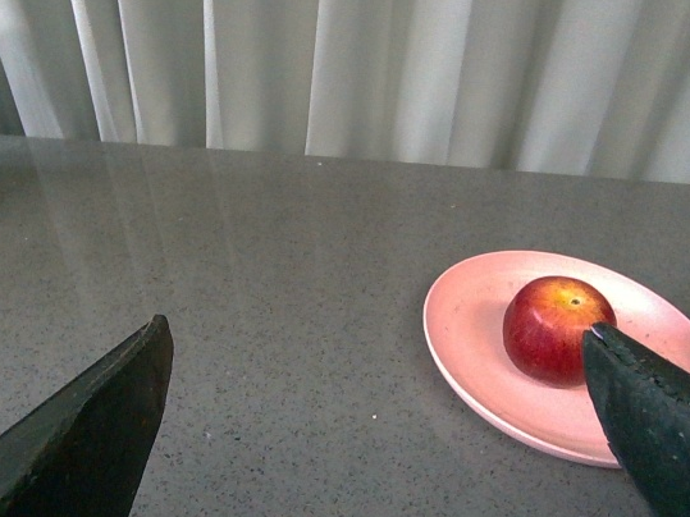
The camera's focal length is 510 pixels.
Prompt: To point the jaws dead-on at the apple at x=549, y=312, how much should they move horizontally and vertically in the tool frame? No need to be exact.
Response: 15 cm right / 16 cm down.

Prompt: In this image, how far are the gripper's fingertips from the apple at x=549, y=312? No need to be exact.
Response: 30 cm.

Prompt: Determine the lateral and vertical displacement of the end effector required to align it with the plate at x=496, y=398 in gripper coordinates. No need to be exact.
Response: 12 cm right / 23 cm down.

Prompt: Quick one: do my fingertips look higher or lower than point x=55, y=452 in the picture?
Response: Higher.

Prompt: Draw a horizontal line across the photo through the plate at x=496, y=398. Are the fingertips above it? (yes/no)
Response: Yes.

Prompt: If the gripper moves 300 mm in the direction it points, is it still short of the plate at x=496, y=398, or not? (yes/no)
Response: No.

